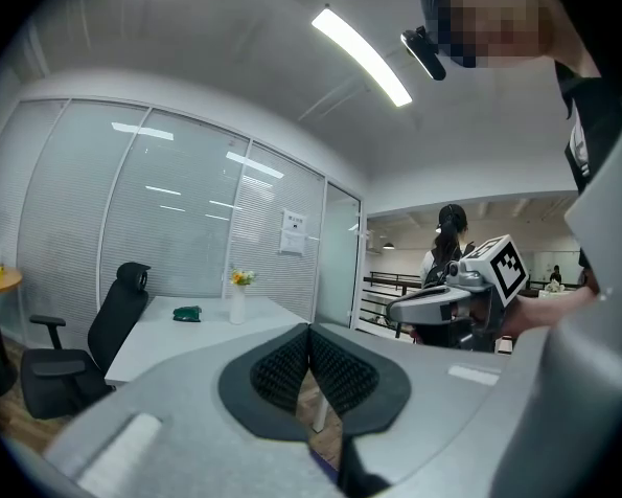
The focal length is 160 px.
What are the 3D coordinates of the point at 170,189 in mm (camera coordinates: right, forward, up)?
(-1176, 998, 498)

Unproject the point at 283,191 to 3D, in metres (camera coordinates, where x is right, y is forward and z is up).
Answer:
(-0.314, 1.744, 0.665)

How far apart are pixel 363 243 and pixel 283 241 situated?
5.346 feet

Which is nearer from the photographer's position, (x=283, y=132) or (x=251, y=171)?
(x=251, y=171)

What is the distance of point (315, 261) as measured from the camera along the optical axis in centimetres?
204.5

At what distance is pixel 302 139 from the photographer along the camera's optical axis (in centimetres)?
196.0

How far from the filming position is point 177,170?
1017 millimetres

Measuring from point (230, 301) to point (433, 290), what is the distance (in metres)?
1.41

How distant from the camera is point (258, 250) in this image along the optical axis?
1.54 meters

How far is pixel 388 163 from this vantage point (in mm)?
2614

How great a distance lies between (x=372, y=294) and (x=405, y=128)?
10.257ft

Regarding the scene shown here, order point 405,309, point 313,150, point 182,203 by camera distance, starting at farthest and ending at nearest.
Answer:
1. point 313,150
2. point 182,203
3. point 405,309

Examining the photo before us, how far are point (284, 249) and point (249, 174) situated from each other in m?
0.90

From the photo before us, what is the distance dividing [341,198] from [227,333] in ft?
7.92

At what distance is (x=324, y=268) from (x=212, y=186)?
170.4 cm

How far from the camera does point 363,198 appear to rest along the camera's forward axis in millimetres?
2835

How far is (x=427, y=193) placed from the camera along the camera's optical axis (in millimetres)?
1972

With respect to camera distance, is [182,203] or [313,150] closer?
[182,203]

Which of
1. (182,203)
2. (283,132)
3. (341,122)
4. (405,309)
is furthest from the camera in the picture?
(341,122)

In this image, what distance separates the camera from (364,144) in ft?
9.36

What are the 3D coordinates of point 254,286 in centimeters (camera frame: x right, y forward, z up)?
(-56.9, 150.6, -37.8)

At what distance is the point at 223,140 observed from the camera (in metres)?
1.27
